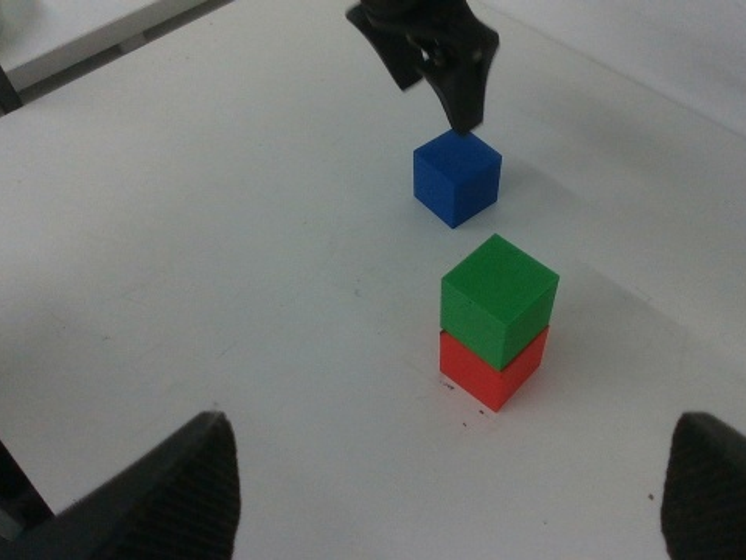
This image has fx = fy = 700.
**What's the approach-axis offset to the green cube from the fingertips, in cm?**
27.8

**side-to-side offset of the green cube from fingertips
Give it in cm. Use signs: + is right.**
4.3

